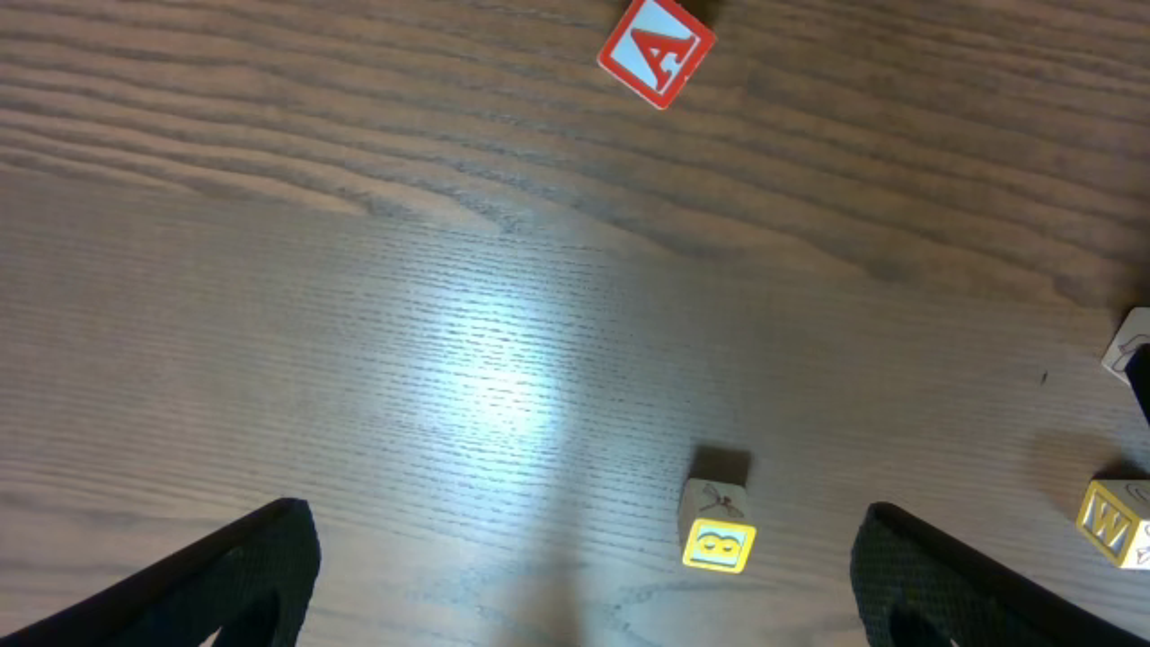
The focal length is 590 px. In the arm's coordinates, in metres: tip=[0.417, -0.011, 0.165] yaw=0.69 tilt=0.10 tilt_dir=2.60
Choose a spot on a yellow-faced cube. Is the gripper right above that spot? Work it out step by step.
Yellow-faced cube: pixel (1116, 504)
Spot straight below the gripper: (591, 261)
Error right in the image ≈ 0.248 m
Error up in the image ≈ -0.106 m
Image right, in the arm's axes = (cos(yaw), sin(yaw)) = (cos(0.69), sin(0.69)) = (0.771, 0.637)
Image up, in the arm's axes = (-sin(yaw), cos(yaw)) = (-0.637, 0.771)
Move = error right * image right + error up * image up = 0.248 * (0.771, 0.637) + (-0.106) * (-0.637, 0.771) = (0.259, 0.076) m
Goal = tip + move = (0.417, -0.011) + (0.259, 0.076) = (0.676, 0.065) m
Length of the move = sqrt(0.259^2 + 0.076^2) = 0.270 m
Lined up (within 0.02 m)? 0.270 >= 0.02, so no
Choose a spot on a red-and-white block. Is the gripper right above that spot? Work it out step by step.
Red-and-white block: pixel (660, 42)
Spot straight below the gripper: (591, 261)
Error right in the image ≈ 0.022 m
Error up in the image ≈ 0.085 m
Image right, in the arm's axes = (cos(yaw), sin(yaw)) = (cos(0.69), sin(0.69)) = (0.771, 0.637)
Image up, in the arm's axes = (-sin(yaw), cos(yaw)) = (-0.637, 0.771)
Move = error right * image right + error up * image up = 0.022 * (0.771, 0.637) + 0.085 * (-0.637, 0.771) = (-0.037, 0.080) m
Goal = tip + move = (0.417, -0.011) + (-0.037, 0.080) = (0.380, 0.069) m
Length of the move = sqrt((-0.037)^2 + 0.080^2) = 0.088 m
Lined up (within 0.02 m)? 0.088 >= 0.02, so no
